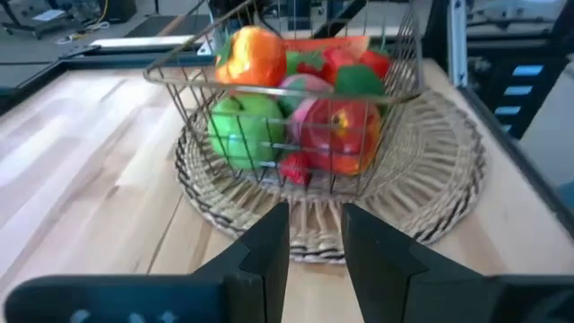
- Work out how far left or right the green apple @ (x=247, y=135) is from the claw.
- left 2.0 inches
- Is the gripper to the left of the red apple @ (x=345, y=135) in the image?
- yes
